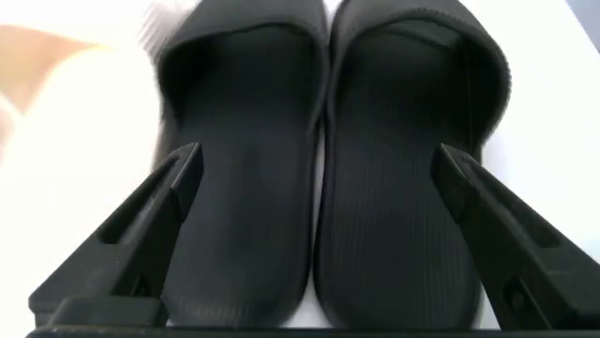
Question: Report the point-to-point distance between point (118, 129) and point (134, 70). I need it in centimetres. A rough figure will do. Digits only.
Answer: 6

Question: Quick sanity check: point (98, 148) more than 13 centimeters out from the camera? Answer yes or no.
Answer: yes

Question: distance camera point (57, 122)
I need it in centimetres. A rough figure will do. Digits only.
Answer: 24

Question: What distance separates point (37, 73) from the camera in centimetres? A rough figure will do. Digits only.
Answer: 26

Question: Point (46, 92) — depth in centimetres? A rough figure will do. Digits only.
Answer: 26

